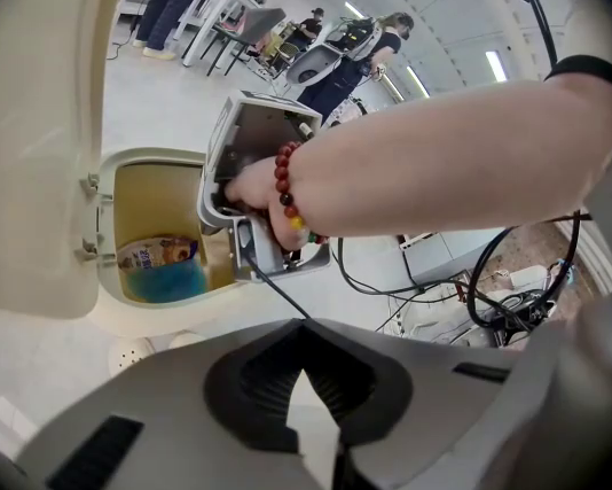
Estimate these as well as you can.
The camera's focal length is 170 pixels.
<question>Please tell me the depth of the spot at (265, 296) as seen from the camera.</question>
<answer>61.9 cm</answer>
<question>Where along the depth axis is the spot at (253, 87), counting from the camera?</question>
<answer>140.0 cm</answer>
<question>Quick one: the spot at (367, 172) or the spot at (284, 194), which is farther out from the camera?</question>
<answer>the spot at (284, 194)</answer>
<question>Tell me which of the spot at (212, 176) and the spot at (303, 287) is more distant from the lens.</question>
<answer>the spot at (303, 287)</answer>
<question>depth of the spot at (336, 219)</question>
<answer>10.2 cm</answer>
<question>I'm wondering how far the spot at (367, 172) is from the spot at (284, 194).</question>
<answer>5.4 cm</answer>
<question>Kindly provide the distance between the spot at (253, 87) and the spot at (265, 296).</question>
<answer>209.7 cm</answer>
